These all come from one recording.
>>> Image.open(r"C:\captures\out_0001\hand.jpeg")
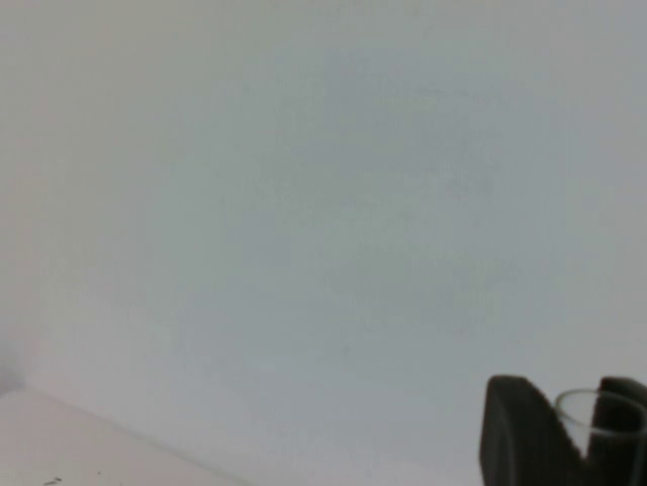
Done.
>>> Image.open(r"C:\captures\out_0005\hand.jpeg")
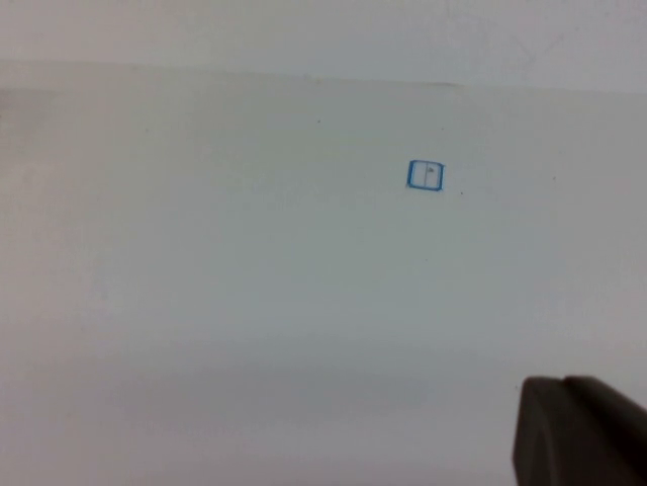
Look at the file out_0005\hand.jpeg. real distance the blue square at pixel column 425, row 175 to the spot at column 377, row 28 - 155 millimeters
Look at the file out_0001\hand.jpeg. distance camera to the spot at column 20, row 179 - 452 millimeters
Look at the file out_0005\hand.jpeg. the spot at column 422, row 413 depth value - 294 millimeters
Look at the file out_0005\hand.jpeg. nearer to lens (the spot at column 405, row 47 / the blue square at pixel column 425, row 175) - the blue square at pixel column 425, row 175
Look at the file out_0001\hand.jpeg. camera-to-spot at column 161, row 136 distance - 374 millimeters
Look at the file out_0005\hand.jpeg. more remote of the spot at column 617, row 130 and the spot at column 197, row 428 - the spot at column 617, row 130
